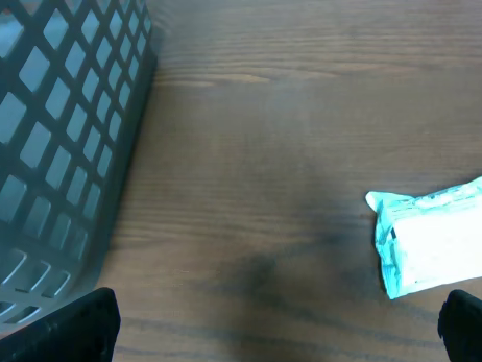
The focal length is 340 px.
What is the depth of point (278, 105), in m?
0.35
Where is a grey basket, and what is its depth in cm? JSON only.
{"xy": [48, 61], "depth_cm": 19.9}
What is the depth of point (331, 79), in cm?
35.7
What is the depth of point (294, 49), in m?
0.39
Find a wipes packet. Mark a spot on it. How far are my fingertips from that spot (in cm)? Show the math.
Where the fingertips would meet: pixel (274, 308), depth ≈ 9.5 cm
Wipes packet: pixel (458, 234), depth ≈ 23.8 cm
Forward = object depth - fingertip depth = 23.8 - 9.5 = 14.3 cm
Right of the fingertips ≈ 12.9 cm
Down from the fingertips ≈ -0.1 cm
Total distance = √(forward² + right² + down²) = √(14.3² + 12.9² + (-0.1)²) = 19.3 cm
